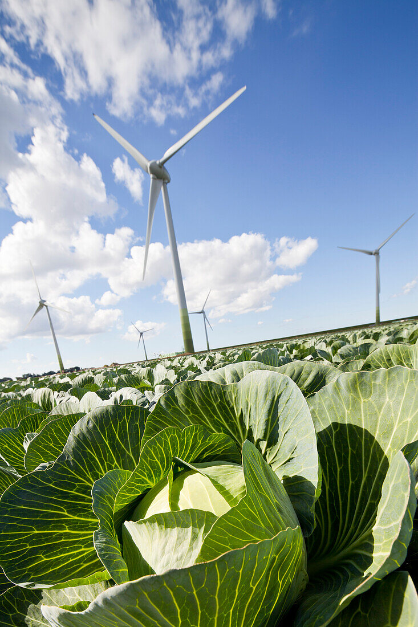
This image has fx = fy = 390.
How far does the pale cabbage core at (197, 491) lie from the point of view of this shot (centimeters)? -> 54.2 centimeters
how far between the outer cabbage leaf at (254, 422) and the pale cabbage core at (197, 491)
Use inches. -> 4.8 inches
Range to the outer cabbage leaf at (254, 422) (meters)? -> 0.567 meters
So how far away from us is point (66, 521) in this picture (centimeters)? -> 55.6 centimeters
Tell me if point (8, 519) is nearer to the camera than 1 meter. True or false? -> True
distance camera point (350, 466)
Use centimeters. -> 53.8 centimeters
